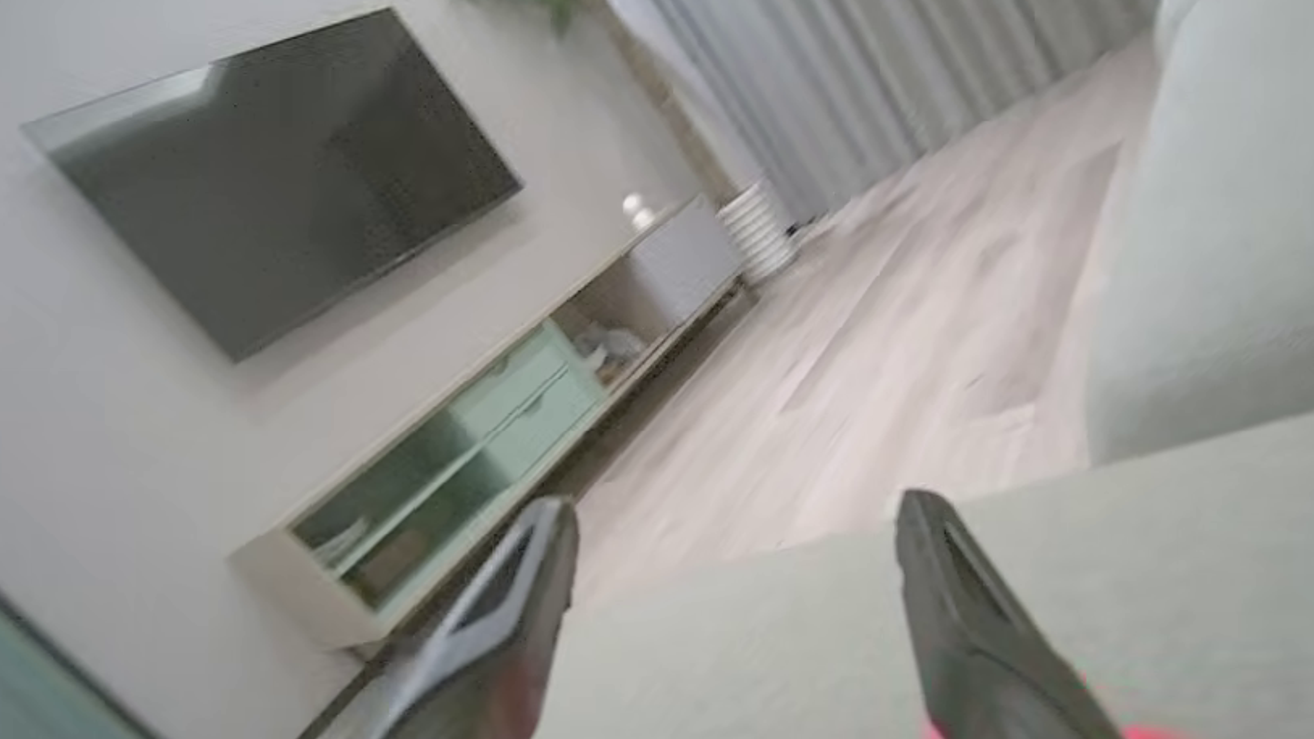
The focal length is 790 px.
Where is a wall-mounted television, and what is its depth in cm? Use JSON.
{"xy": [297, 160], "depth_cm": 226.4}
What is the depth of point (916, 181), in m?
3.214
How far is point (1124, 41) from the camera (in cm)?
299.6
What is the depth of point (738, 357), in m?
2.661
